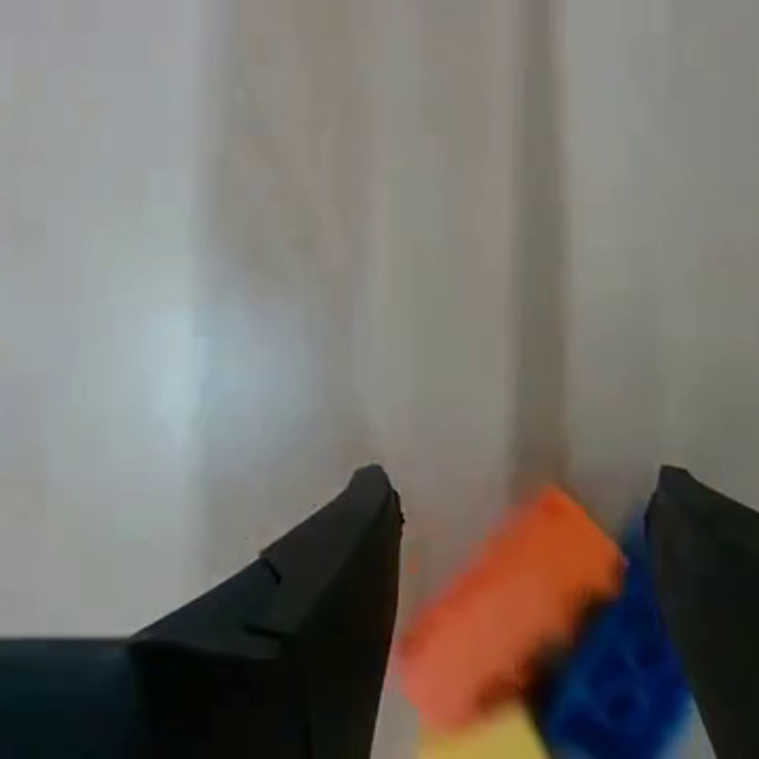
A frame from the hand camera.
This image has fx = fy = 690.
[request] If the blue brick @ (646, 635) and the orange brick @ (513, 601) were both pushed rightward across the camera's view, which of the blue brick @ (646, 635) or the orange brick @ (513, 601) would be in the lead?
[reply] the blue brick
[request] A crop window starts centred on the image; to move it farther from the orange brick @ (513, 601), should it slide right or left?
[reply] left
